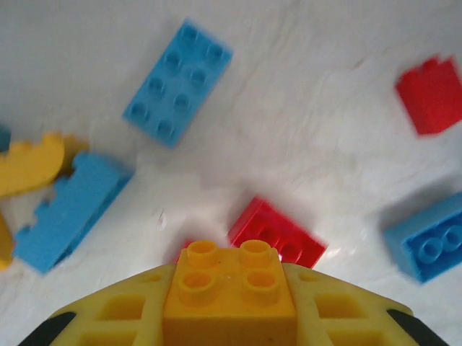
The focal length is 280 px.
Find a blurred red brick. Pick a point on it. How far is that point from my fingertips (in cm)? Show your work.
Where the fingertips would meet: pixel (229, 281), depth: about 9.3 cm
Blurred red brick: pixel (432, 95), depth: about 17.1 cm
Ahead = object depth - fingertip depth = 17.1 - 9.3 = 7.8 cm
Right of the fingertips: about 12.4 cm
Down from the fingertips: about -8.3 cm
Straight-line distance = sqrt(ahead^2 + right^2 + down^2) = sqrt(7.8^2 + 12.4^2 + (-8.3)^2) = 16.8 cm
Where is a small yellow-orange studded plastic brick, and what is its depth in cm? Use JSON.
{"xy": [229, 277], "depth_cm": 7.5}
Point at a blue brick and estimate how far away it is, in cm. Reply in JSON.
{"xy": [429, 237], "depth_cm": 17.0}
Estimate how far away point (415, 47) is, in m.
0.184
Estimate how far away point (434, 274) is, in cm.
17.0
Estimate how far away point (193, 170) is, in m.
0.175
